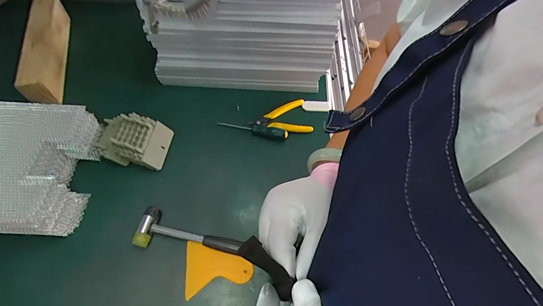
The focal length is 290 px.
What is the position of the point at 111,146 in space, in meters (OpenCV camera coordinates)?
(-0.279, -0.011, 0.514)

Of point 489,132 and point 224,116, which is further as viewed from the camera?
point 224,116

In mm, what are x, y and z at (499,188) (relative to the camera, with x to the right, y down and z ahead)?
(91, 14, 118)

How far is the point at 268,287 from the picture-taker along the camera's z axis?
260mm

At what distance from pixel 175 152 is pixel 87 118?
156 millimetres

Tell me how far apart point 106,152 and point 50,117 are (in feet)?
0.38

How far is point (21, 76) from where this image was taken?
55.6 cm

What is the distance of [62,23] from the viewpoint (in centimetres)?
64.6

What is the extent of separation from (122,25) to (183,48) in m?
0.26

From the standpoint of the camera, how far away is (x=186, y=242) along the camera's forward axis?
0.46m

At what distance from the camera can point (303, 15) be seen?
1.658 ft

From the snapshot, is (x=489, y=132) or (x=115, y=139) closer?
(x=489, y=132)

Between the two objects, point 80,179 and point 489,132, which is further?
point 80,179

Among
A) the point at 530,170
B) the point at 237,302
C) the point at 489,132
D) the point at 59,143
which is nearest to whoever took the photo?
the point at 530,170

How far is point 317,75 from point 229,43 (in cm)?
19.0

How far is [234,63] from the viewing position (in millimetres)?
567

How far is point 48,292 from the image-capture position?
0.42 metres

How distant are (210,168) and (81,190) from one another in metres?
0.22

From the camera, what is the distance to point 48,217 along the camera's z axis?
0.43m

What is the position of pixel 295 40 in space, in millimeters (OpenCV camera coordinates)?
(44, -204, 535)

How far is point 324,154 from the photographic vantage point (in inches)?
12.41

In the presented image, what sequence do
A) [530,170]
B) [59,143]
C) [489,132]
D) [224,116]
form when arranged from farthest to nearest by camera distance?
[224,116] > [59,143] > [489,132] > [530,170]

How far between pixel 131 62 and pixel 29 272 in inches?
17.65
